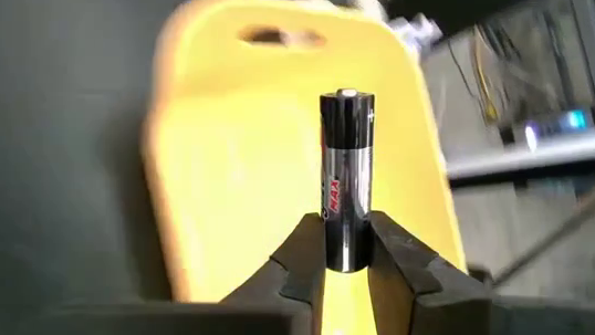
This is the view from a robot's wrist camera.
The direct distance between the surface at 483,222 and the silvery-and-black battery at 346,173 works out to 7.9 ft.
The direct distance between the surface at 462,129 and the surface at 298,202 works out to 7.1 ft.
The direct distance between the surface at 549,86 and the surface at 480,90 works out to 3.1 ft.
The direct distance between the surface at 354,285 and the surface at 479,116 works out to 7.7 ft.
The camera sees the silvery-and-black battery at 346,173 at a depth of 0.3 ft.
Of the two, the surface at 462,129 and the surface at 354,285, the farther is the surface at 462,129.
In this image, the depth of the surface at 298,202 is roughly 1.0 ft.
